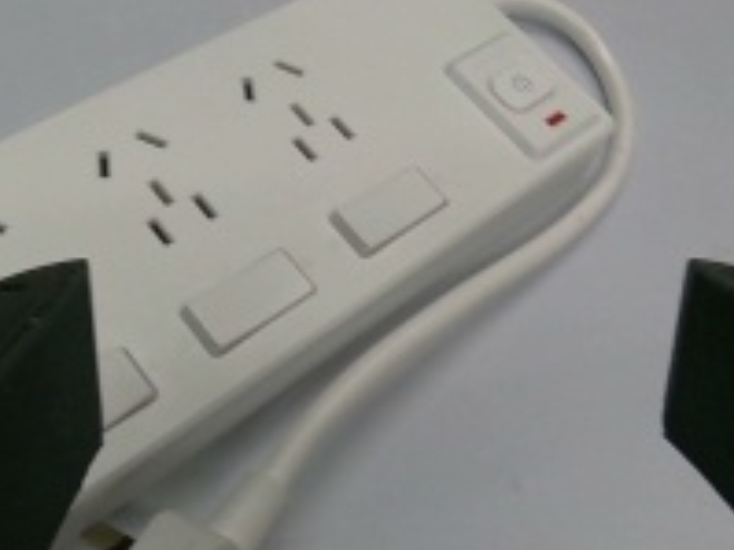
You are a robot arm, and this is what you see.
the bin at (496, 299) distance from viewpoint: Not in this picture
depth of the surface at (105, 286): 0.177 m
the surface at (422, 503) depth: 0.193 m
